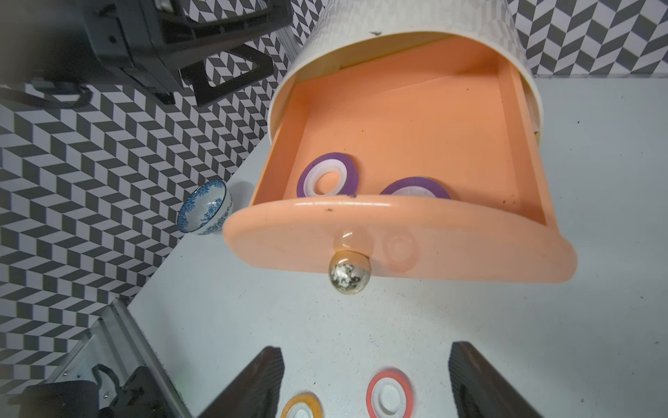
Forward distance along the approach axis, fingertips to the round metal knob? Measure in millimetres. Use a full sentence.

The axial distance from the jaws to the round metal knob is 30 millimeters.

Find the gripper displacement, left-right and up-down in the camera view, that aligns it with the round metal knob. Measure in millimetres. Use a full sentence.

The alignment correction needed for the round metal knob in the end effector's frame is 5 millimeters to the left and 14 millimeters up.

